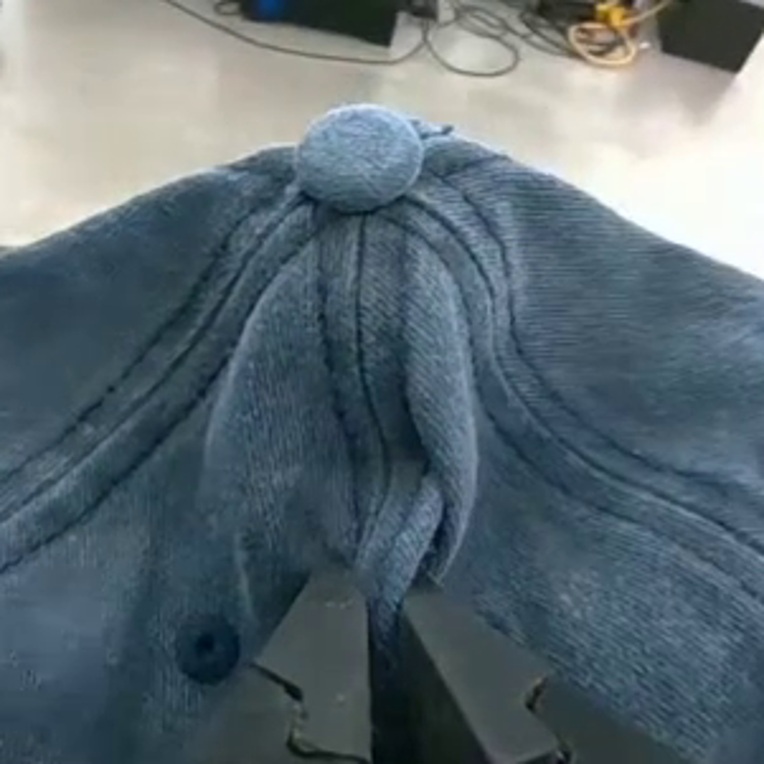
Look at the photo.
> Is the width of the top button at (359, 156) under 4 centimeters?
yep
> To get the grey-blue cap at (359, 359) onto the top button, is the required image direction down or up?
up
